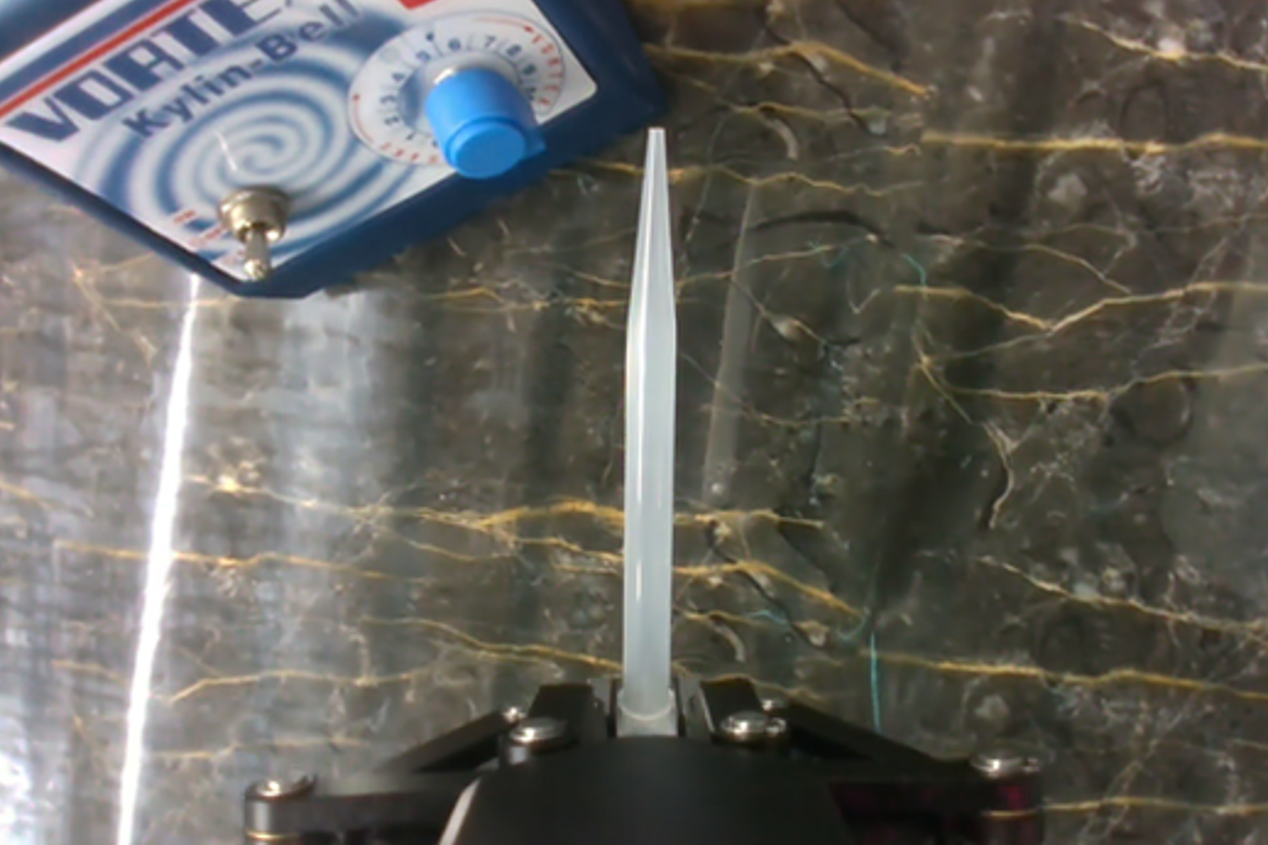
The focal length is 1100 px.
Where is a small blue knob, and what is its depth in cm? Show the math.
Pixel: (478, 111)
Edges: (461, 72), (504, 172)
Apparent span = √((504 − 461)² + (172 − 72)²) = 109 px
Real span ≈ 2.3 cm
Distance from the camera = focal length × real span ÷ apparent span = 1100 × 2.3 ÷ 109 = 23.2 cm
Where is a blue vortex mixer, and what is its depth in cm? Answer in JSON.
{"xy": [277, 111], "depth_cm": 23.6}
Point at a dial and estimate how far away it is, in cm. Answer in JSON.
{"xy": [490, 40], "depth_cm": 23.8}
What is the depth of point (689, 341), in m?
0.319
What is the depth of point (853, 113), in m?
0.303
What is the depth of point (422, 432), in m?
0.336
